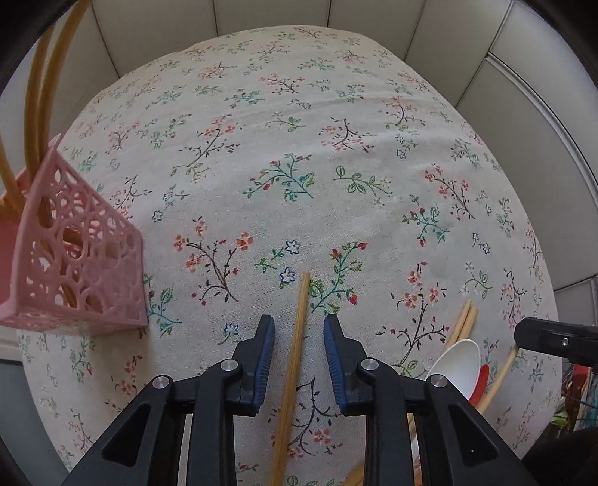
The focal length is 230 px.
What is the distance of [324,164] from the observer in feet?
0.539

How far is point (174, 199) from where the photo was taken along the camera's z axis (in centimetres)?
14.9

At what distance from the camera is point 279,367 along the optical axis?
12.2 cm

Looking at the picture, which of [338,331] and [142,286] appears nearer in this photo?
[338,331]

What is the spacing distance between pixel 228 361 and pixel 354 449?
0.345ft

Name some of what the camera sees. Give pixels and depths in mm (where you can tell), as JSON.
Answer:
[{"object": "white spoon", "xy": [455, 366], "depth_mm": 115}, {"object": "wooden chopstick", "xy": [293, 354], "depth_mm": 123}, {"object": "pink lattice holder", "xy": [75, 254]}, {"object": "round table", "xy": [336, 150], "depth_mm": 170}]

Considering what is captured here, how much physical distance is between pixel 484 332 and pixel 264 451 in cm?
18.1

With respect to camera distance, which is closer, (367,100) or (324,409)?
(324,409)

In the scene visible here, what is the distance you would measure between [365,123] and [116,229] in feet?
0.737

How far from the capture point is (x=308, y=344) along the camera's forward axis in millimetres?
127

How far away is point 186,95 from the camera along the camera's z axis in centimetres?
19.6

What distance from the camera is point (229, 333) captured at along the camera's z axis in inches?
4.94

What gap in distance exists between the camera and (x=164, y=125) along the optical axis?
0.588 ft

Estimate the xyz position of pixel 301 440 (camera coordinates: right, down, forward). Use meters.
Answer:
(0.001, 0.107, 0.109)

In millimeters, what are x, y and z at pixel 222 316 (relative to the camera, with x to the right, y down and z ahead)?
(-46, 32, 128)

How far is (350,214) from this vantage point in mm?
152

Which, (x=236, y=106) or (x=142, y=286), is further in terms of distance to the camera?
(x=236, y=106)

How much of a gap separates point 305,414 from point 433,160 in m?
0.231
